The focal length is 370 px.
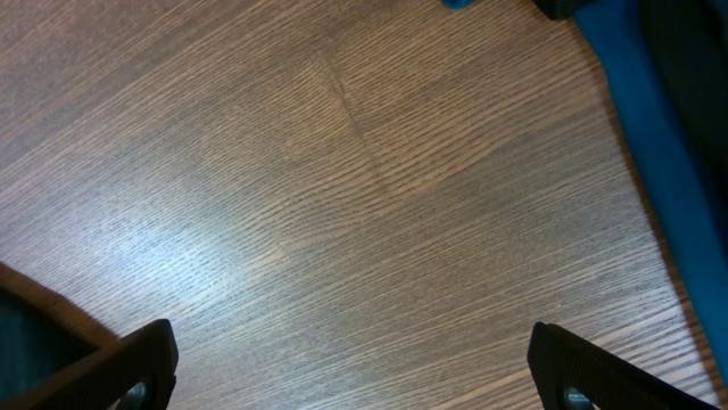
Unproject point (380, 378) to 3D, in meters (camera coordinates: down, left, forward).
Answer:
(0.108, -0.012, 0.226)

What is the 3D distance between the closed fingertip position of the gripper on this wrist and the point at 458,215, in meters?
0.134

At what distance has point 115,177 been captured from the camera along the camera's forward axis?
0.243m

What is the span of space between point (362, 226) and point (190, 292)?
123 millimetres

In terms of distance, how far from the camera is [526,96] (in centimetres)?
20.3

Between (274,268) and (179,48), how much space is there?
150 mm

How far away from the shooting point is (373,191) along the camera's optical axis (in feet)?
0.719

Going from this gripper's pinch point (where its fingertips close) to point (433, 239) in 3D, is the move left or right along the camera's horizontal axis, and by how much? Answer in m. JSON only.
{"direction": "right", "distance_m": 0.043}

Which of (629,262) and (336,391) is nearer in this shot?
(629,262)

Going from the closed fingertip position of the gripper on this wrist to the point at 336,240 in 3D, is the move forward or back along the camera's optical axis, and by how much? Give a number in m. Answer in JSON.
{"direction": "forward", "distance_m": 0.130}

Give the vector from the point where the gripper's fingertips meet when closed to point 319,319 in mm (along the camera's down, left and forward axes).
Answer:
(37, 26, 135)

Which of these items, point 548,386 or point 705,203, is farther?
point 705,203

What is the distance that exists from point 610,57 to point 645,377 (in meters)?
0.186

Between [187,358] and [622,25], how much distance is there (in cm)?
32.4

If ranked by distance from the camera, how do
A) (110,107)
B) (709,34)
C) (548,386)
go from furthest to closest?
(110,107), (709,34), (548,386)

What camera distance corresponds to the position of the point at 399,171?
216mm

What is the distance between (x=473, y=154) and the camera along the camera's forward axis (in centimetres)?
20.9

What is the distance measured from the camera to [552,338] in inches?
3.38

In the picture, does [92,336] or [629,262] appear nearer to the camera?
[629,262]

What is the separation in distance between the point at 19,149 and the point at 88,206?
0.209ft

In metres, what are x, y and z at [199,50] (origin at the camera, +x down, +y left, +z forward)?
(-0.095, 0.100, 0.228)

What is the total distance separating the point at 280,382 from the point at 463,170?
0.575 ft

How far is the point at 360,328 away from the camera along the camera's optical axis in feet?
0.742

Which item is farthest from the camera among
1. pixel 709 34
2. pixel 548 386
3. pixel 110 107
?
pixel 110 107

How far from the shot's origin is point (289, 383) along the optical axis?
0.772ft

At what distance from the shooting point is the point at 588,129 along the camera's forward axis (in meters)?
0.200

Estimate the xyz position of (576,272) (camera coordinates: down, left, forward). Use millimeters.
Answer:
(39, -121, 206)
